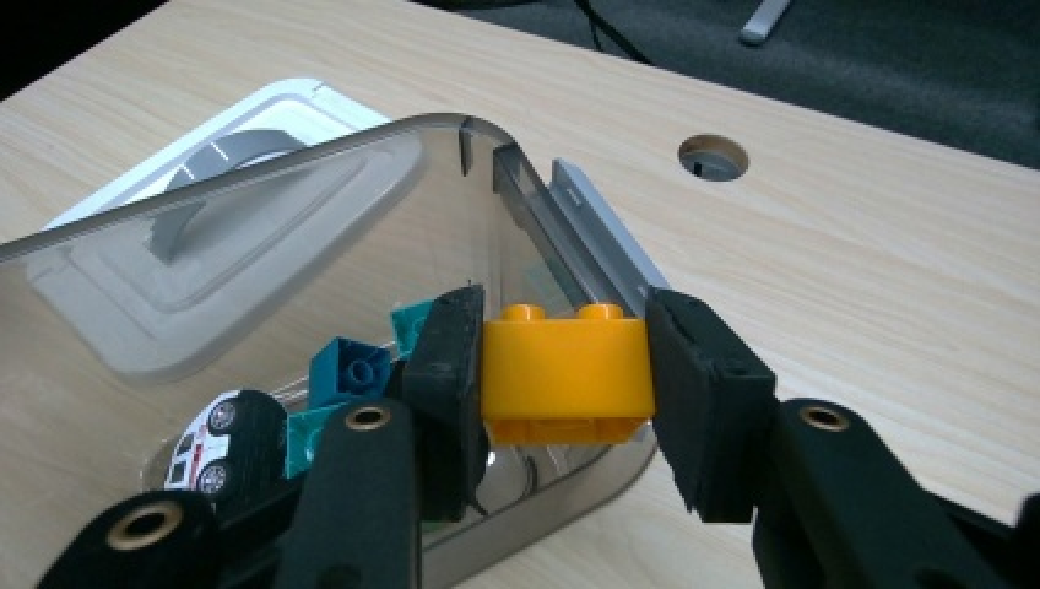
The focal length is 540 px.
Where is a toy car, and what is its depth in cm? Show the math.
Position in the image: (229, 452)
Edges: (187, 430), (283, 468)
Size in the image = sqrt((283 - 187)^2 + (468 - 430)^2) = 103 px
True size: about 4.5 cm
Distance = focal length * true size / size in the image = 540 * 4.5 / 103 = 23.6 cm
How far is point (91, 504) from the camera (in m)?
0.26
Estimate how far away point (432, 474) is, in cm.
7.7
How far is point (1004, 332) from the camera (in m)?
0.30
